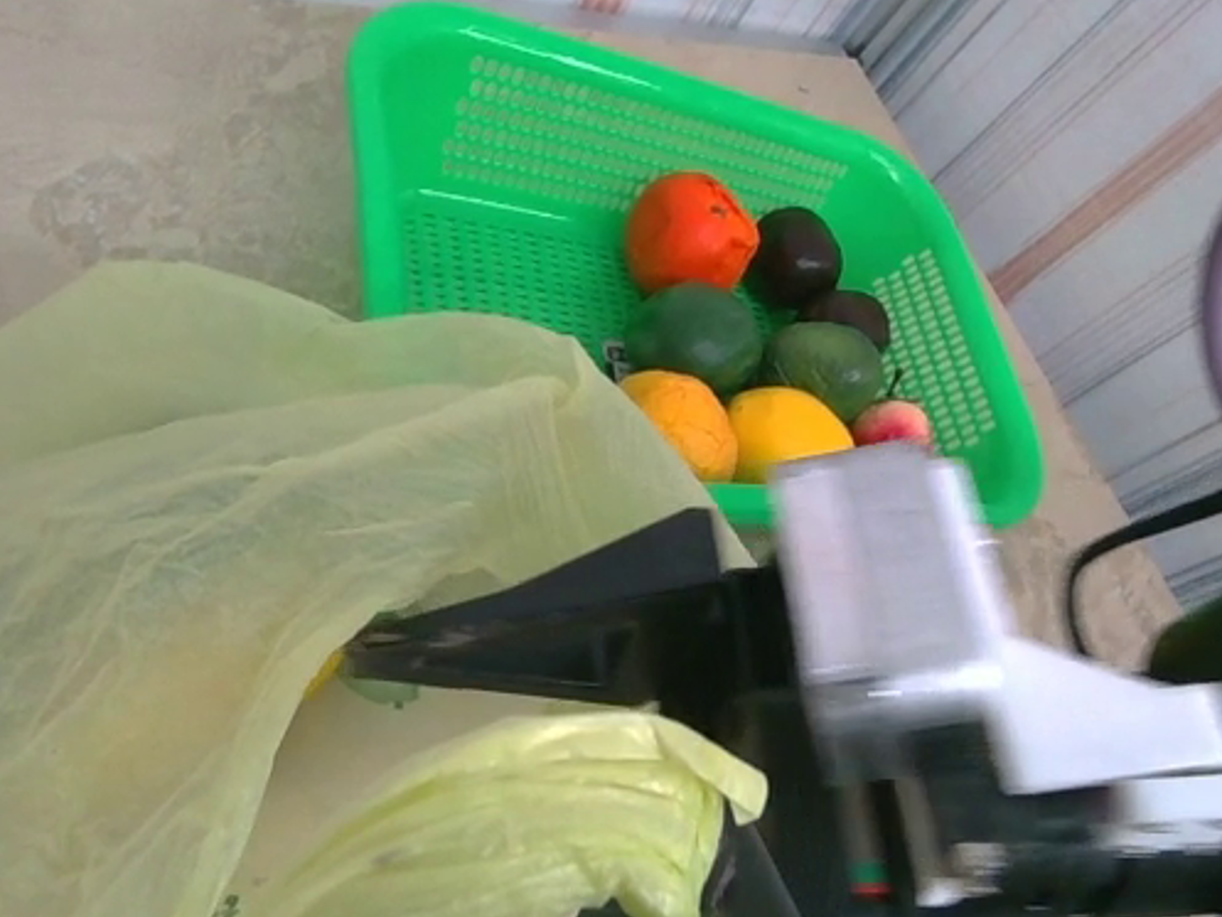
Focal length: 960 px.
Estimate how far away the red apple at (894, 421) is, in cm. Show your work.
Real span ≈ 4.2 cm
Edge pixels: (857, 420), (930, 423)
Apparent span = √((930 − 857)² + (423 − 420)²) = 73 px
Depth = focal length × real span ÷ apparent span = 960 × 4.2 ÷ 73 = 55.2 cm
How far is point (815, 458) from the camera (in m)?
0.15
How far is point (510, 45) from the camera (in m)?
0.47
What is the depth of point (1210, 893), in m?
0.20
